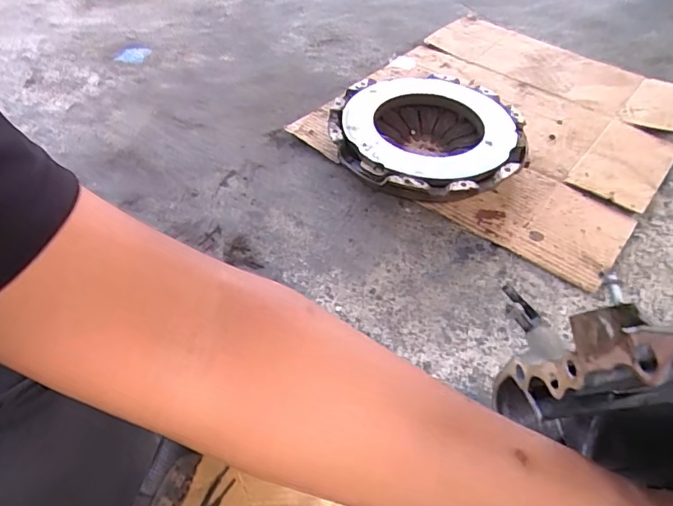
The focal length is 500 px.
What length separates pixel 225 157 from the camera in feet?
2.69

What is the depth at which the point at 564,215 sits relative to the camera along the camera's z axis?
0.73 m

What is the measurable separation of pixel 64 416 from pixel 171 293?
0.539ft

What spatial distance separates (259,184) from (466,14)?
31.27 inches

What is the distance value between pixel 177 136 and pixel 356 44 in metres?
0.47

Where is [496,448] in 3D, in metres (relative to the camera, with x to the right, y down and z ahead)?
(0.080, 0.098, 0.249)

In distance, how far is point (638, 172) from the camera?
79.0 cm

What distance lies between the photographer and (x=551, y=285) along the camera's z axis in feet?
2.16

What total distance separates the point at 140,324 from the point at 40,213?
5.9 cm

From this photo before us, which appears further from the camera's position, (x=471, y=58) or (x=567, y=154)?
(x=471, y=58)

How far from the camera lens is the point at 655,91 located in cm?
95.1

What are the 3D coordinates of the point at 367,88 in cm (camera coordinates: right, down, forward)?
(5.4, -28.1, 84.8)

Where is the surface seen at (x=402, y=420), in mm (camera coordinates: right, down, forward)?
(32, 81, 241)

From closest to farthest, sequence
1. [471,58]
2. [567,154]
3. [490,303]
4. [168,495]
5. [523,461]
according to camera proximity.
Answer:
1. [523,461]
2. [168,495]
3. [490,303]
4. [567,154]
5. [471,58]

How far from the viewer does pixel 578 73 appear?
100.2 centimetres

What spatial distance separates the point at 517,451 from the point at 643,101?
2.978 feet

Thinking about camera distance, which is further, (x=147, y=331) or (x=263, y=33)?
(x=263, y=33)

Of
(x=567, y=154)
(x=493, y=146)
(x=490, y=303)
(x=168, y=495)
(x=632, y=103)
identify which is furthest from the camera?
(x=632, y=103)

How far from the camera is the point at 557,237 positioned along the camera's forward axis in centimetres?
69.8

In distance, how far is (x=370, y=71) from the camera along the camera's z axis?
1021mm

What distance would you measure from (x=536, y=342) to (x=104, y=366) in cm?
28.1

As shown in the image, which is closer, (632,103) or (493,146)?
(493,146)

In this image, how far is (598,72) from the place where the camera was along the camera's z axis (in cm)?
101.7
